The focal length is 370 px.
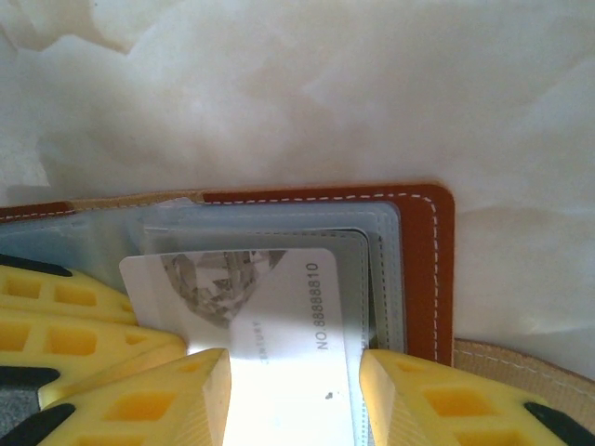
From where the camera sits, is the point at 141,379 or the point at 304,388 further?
the point at 304,388

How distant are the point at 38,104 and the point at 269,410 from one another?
0.107 meters

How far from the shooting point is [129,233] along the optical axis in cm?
10.2

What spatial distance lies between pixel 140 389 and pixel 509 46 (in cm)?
9.1

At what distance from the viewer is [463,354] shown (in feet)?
0.292

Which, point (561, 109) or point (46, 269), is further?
point (46, 269)

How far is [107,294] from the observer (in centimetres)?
10.5

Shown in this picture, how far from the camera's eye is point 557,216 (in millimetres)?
71

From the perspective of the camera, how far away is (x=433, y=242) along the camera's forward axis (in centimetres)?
7.8

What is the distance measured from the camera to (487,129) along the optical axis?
68 millimetres

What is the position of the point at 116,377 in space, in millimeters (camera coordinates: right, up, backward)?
(-39, -33, -79)

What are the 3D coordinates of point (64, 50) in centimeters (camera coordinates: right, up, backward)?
(-5.7, 4.3, -8.9)

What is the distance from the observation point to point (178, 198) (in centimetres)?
9.5

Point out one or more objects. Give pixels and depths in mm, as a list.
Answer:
- white credit card [270,316]: 92 mm
- pocket [376,279]: 83 mm

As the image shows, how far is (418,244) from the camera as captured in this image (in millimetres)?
79

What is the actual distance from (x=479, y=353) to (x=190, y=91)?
93 millimetres

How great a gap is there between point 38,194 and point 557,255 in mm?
141
